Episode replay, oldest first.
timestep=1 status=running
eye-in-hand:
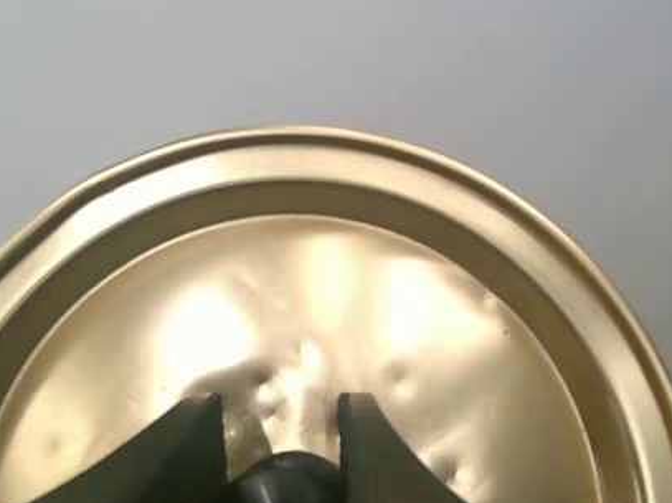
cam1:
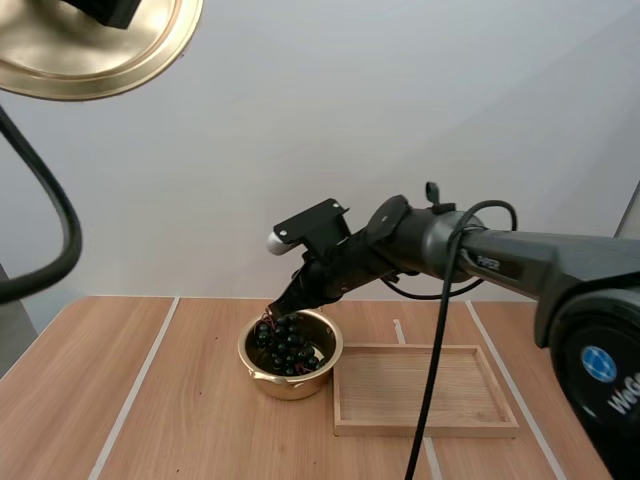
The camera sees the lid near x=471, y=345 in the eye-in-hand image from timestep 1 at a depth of 0.146 meters.
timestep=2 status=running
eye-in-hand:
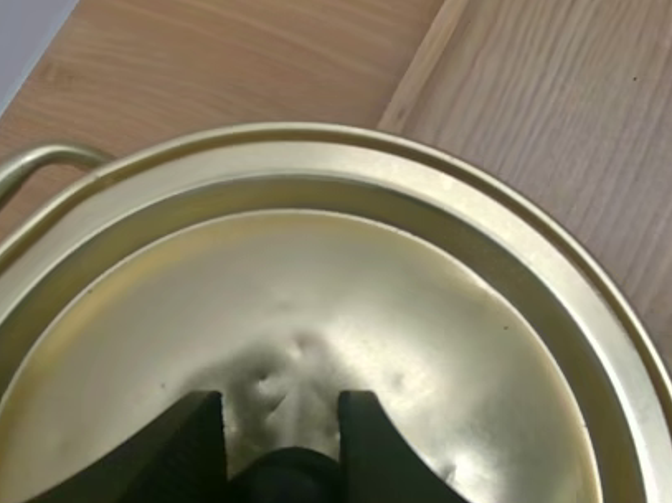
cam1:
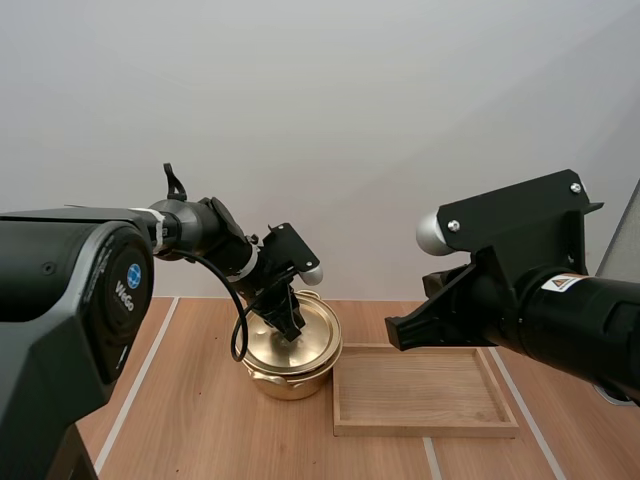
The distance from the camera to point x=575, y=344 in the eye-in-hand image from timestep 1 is 0.137 meters.
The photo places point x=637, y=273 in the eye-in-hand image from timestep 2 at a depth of 0.215 meters.
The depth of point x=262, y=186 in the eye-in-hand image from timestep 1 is 0.149 meters.
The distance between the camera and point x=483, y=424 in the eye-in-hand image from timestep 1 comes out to 0.142 meters.
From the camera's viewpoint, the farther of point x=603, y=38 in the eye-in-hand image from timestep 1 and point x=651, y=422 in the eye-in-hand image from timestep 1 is point x=603, y=38 in the eye-in-hand image from timestep 1.
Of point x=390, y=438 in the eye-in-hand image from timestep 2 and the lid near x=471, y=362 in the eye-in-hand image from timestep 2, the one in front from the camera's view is point x=390, y=438 in the eye-in-hand image from timestep 2.
